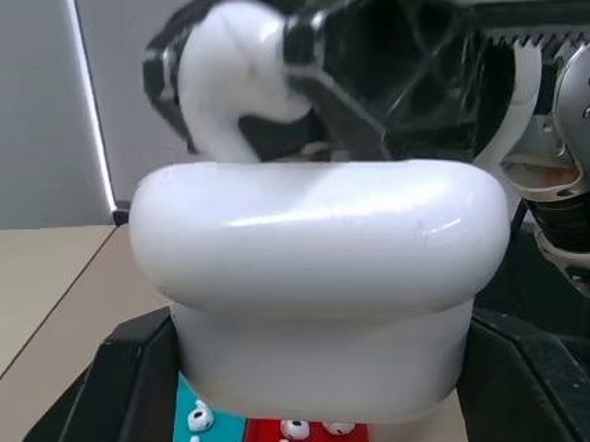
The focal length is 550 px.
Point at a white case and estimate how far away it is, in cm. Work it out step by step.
Location: (317, 275)
Edges: (161, 295), (479, 291)
Apparent size = √((479 - 161)² + (295 - 291)²) = 318 px
Actual size ≈ 4.4 cm
Distance = focal length × actual size / apparent size = 550 × 4.4 / 318 = 7.6 cm
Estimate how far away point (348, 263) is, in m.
0.070
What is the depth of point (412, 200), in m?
0.070
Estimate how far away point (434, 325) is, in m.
0.081
